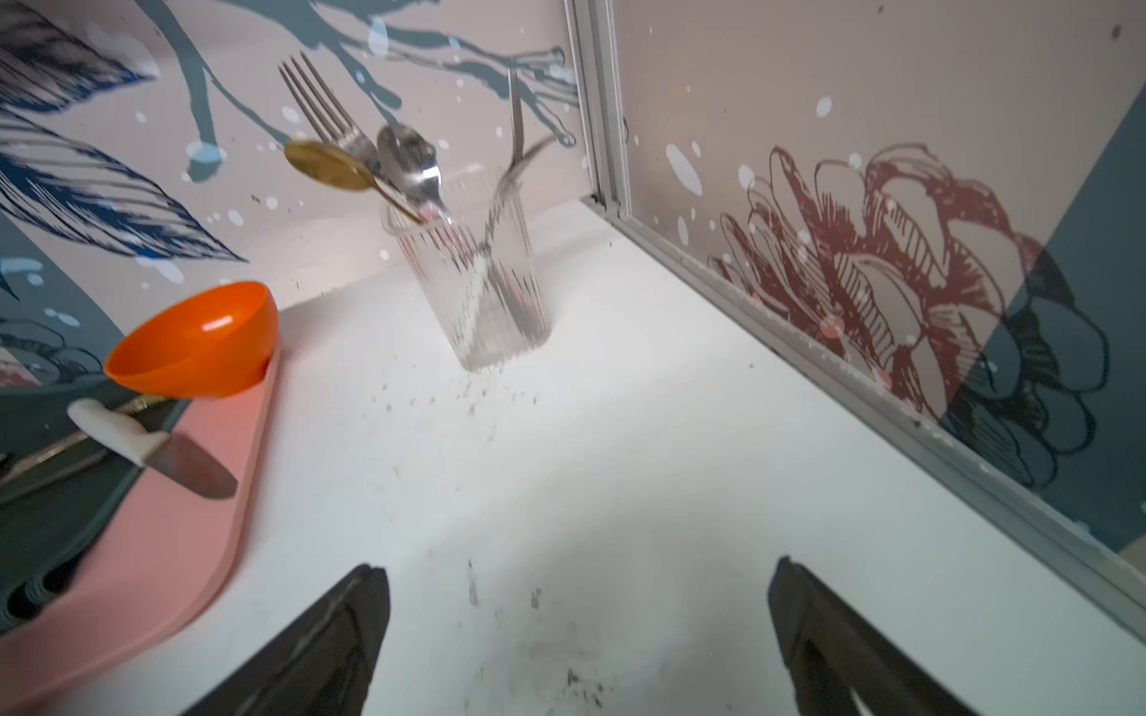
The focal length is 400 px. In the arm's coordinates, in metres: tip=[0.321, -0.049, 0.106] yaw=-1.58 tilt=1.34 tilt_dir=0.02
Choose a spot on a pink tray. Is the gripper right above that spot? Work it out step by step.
Pink tray: at (153, 573)
Going straight down, the gripper lands at: (614, 692)
Error right in the image: about -0.259 m
Error up in the image: about 0.059 m
Image right, in the arm's axes = (cos(yaw), sin(yaw)) = (cos(-1.58), sin(-1.58)) = (-0.009, -1.000)
Image up, in the arm's axes = (-sin(yaw), cos(yaw)) = (1.000, -0.009)
Move = error right * image right + error up * image up = -0.259 * (-0.009, -1.000) + 0.059 * (1.000, -0.009) = (0.061, 0.258) m
Goal = tip + move = (0.321, -0.049) + (0.061, 0.258) = (0.382, 0.209) m
Length of the move = sqrt(0.061^2 + 0.258^2) = 0.265 m
Lined up (within 0.02 m)? 0.265 >= 0.02, so no
